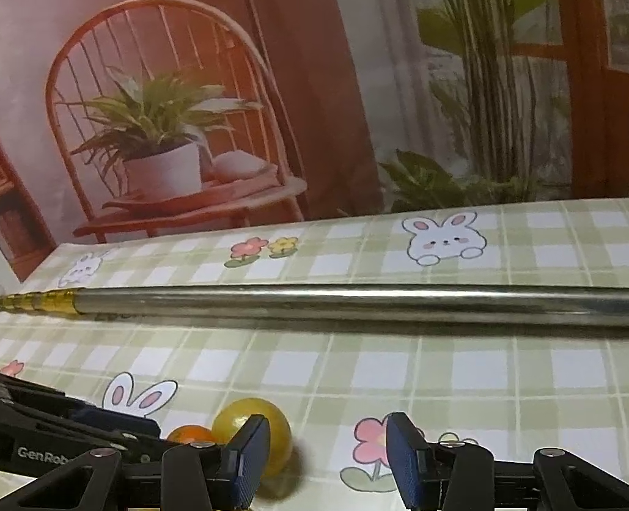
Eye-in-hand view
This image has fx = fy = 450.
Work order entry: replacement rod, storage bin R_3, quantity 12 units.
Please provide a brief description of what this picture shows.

A black gripper is positioned over a decorated tabletop holding a long metallic rod and small yellow and orange round objects, with a printed scene of a chair and plants behind it.

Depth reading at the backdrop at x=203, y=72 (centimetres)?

60.6 cm.

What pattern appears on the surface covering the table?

The covering has a green and white checked pattern decorated with cartoon rabbits and flowers.

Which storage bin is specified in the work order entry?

The specified storage bin is R_3.

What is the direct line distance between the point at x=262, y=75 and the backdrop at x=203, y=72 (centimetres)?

8.7 cm.

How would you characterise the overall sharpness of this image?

Somewhat soft and slightly grainy.

